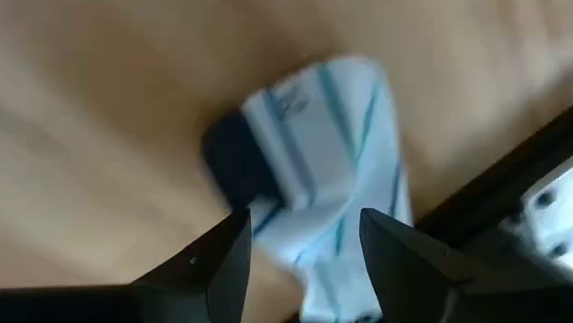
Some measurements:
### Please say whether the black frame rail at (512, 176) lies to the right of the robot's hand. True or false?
true

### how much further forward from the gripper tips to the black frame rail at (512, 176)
0.061m

